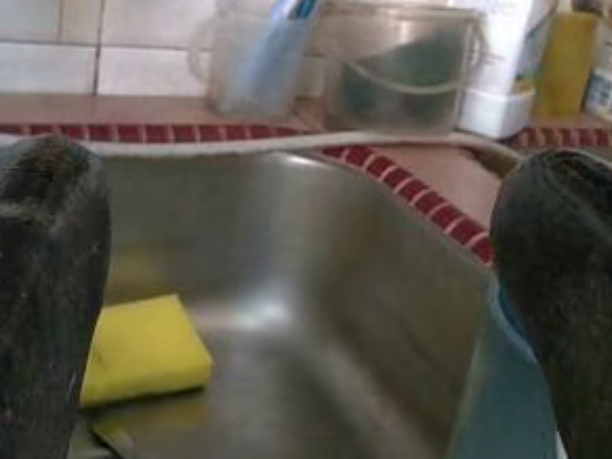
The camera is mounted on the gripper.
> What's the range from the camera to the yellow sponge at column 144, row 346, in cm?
It's 56.4 cm away.
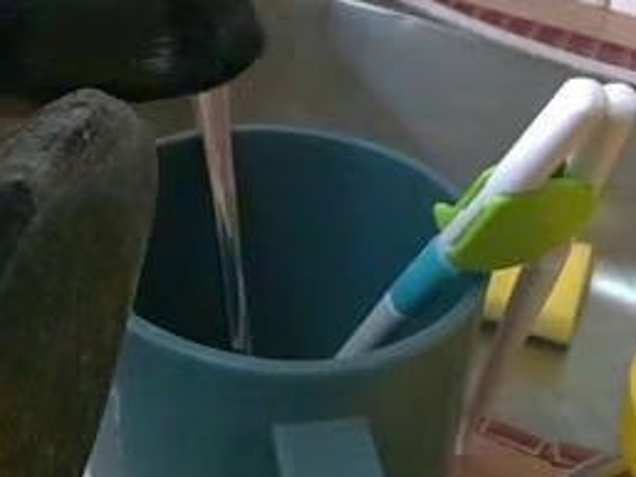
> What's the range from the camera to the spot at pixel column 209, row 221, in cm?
It's 23.9 cm away.
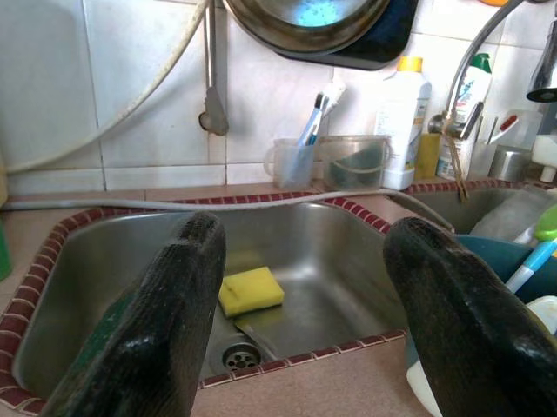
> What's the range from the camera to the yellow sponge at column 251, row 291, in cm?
It's 53.9 cm away.
